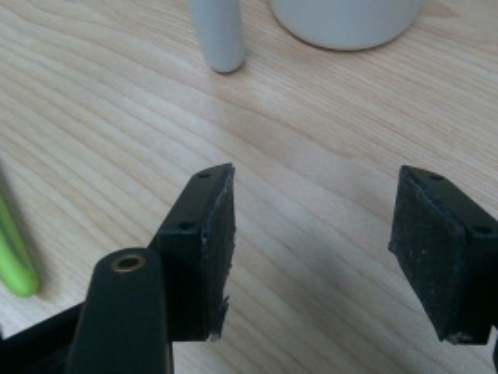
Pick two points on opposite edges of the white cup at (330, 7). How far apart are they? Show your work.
Physical size ≈ 6.2 cm
Edges: (272, 7), (419, 7)
Apparent size = 419 - 272 = 147 px
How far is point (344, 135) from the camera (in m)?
0.154
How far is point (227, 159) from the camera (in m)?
0.150
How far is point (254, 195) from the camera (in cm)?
14.4
